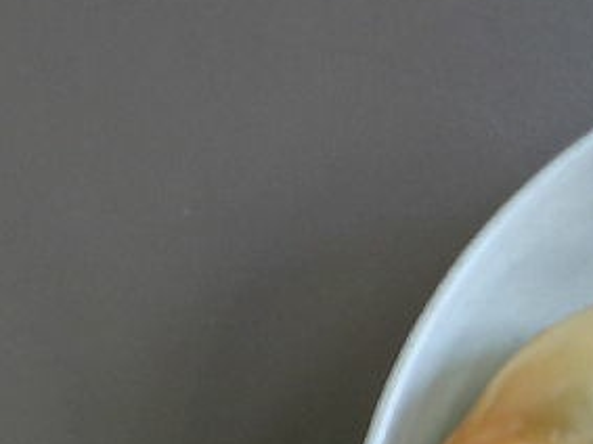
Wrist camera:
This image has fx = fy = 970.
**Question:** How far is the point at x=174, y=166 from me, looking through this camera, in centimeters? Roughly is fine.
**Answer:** 18 centimeters from the camera.

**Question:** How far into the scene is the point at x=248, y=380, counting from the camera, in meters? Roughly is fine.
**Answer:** It's roughly 0.17 meters from the lens.

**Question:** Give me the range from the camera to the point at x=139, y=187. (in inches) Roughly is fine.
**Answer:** Roughly 7 inches.

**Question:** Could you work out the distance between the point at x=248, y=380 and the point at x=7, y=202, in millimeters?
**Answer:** It comes to 53 millimeters.

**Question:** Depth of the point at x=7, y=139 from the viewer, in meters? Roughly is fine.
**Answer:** Its depth is about 0.17 meters.

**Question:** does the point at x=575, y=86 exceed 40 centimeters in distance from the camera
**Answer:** no

